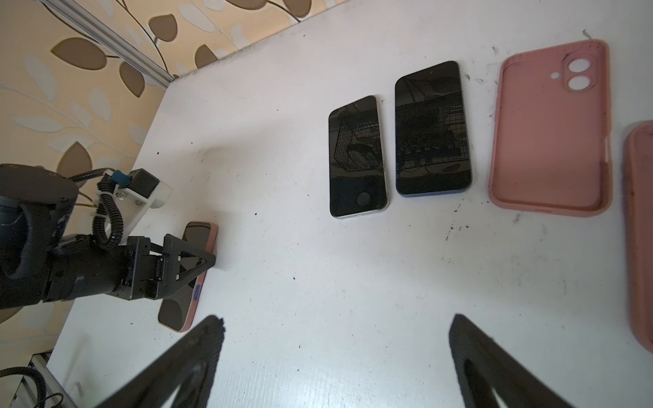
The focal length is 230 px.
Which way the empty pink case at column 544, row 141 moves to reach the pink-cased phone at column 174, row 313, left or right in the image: left.
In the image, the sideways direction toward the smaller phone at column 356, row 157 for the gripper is right.
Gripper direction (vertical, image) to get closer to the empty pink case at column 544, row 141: up.
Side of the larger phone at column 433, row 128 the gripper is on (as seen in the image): left
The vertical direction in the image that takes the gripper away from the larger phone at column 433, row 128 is down.
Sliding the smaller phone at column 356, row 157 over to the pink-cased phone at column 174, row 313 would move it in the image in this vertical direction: down.
